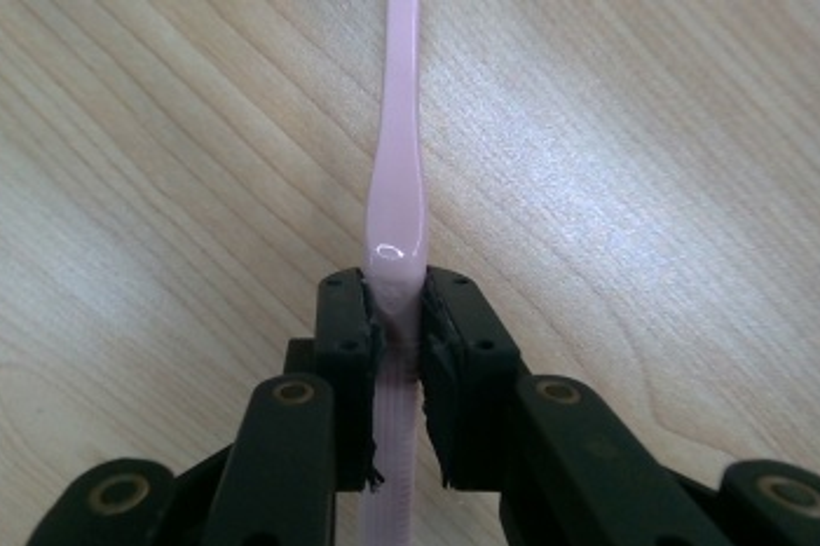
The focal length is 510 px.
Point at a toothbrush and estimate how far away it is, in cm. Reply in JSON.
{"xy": [394, 263], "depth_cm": 9.1}
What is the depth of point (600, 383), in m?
0.135
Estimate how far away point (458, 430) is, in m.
0.076
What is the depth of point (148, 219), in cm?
14.2
